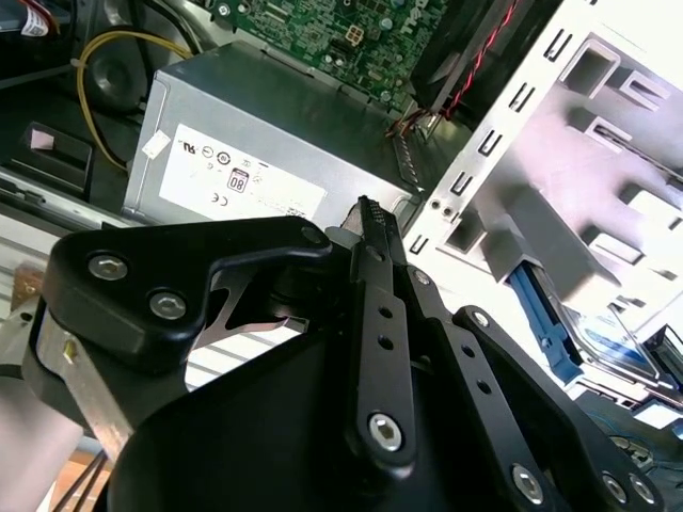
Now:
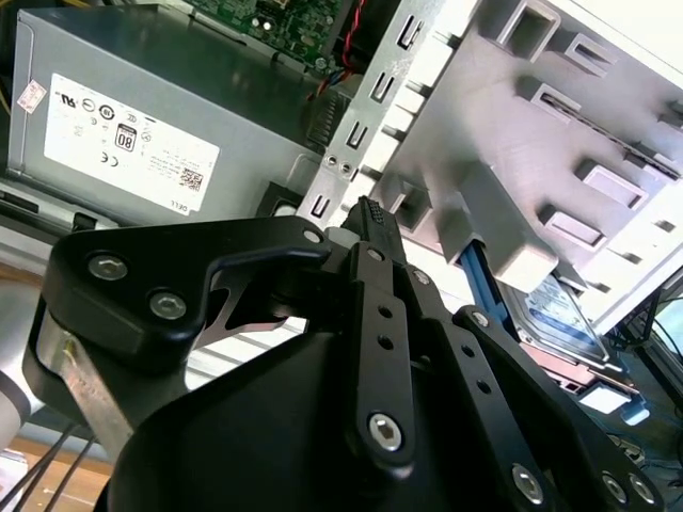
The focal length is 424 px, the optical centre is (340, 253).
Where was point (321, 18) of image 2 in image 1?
[389, 55]
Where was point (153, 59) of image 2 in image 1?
[264, 107]
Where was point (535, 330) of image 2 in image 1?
[593, 349]
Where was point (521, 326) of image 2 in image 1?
[581, 347]
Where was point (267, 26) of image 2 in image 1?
[339, 62]
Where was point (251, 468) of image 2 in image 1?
on the gripper
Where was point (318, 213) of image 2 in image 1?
[416, 251]
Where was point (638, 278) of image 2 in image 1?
[672, 294]
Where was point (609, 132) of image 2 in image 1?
[656, 160]
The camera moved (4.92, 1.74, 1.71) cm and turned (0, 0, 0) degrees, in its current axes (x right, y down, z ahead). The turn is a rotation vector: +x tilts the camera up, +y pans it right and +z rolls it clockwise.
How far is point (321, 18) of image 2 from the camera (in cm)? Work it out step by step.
Same point in image 1: (389, 55)
Lens distortion: small
With the camera's turn undone = (389, 55) rotated by (0, 0, 0) degrees = (389, 55)
Parallax in x = 389 - 321 = 68 px
Pixels from centre = 389 - 340 = 49 px
Depth = (focal length × move right - pixels from centre × move ahead) / parallax = (424 × 4.92 - 49 × 1.71) / 68 = (2086.08 - 83.79) / 68 = 2002.29 / 68 = 29.4 cm
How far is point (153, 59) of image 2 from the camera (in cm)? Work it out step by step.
Same point in image 1: (264, 107)
Lens distortion: small
With the camera's turn undone = (264, 107) rotated by (0, 0, 0) degrees = (264, 107)
Parallax in x = 264 - 153 = 111 px
Pixels from centre = 264 - 340 = -76 px
Depth = (focal length × move right - pixels from centre × move ahead) / parallax = (424 × 4.92 - (-76) × 1.71) / 111 = (2086.08 - (-129.96)) / 111 = 2216.04 / 111 = 20.0 cm
